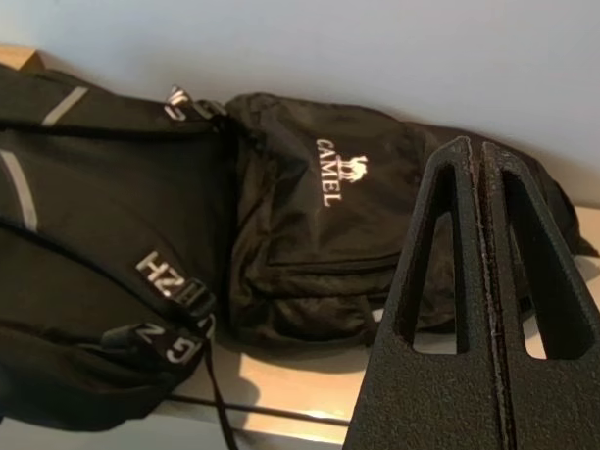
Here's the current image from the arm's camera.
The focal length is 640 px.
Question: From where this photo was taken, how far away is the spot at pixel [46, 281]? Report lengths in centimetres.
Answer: 54.1 cm

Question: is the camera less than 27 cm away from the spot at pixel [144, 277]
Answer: no

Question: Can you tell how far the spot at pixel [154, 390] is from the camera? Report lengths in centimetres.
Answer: 56.6 cm

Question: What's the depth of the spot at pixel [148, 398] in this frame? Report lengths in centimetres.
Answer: 57.1 cm

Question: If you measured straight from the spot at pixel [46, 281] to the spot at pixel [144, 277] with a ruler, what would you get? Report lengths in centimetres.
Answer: 7.0 cm

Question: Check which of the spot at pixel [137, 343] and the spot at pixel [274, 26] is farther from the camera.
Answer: the spot at pixel [274, 26]

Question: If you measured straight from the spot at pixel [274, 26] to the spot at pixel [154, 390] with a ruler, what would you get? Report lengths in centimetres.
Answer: 39.0 cm

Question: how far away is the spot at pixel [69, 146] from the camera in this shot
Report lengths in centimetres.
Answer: 60.8 cm

